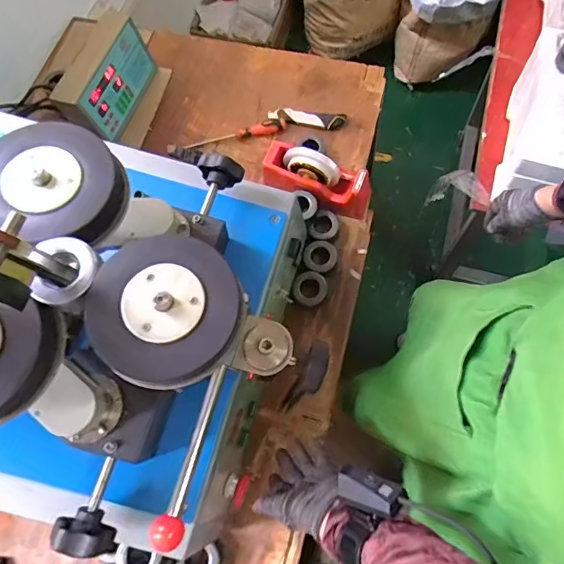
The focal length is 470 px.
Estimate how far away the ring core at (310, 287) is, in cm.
82.7
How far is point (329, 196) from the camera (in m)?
0.840
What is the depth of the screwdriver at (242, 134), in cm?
97.5
